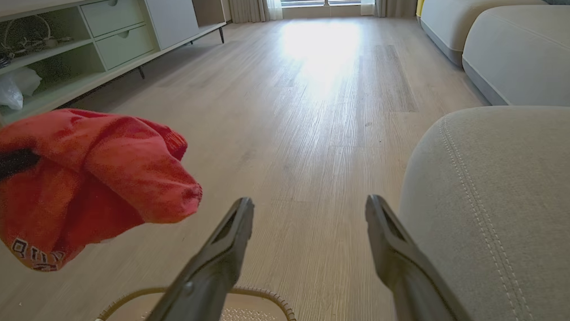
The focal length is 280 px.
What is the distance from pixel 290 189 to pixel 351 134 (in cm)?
36.1

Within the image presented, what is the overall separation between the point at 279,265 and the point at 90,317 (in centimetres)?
38.7

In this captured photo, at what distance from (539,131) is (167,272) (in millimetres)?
716

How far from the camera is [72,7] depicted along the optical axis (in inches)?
48.03

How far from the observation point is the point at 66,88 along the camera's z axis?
125.4 centimetres

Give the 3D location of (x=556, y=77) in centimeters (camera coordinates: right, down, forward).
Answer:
(71.3, -21.8, 67.0)

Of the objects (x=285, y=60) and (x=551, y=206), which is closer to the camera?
(x=551, y=206)

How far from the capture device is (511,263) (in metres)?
0.206

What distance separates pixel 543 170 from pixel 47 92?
1632 mm

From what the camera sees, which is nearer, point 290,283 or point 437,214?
point 437,214

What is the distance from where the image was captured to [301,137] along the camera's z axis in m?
1.067

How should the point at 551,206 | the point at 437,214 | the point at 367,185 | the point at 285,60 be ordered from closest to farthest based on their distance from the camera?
the point at 551,206, the point at 437,214, the point at 367,185, the point at 285,60

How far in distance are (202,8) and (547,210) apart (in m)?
2.379

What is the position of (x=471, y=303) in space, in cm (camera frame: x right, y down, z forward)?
(15.5, 11.9, 22.1)

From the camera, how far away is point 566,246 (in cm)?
19.3

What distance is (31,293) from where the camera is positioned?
651 millimetres

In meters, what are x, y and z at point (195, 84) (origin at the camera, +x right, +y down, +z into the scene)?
(-0.521, -0.440, 1.683)

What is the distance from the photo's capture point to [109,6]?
1357mm

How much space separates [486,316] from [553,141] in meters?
0.223

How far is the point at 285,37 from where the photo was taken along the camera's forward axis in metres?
2.508

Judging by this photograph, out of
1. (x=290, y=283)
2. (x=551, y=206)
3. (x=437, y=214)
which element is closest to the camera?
(x=551, y=206)

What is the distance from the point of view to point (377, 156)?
2.995 ft
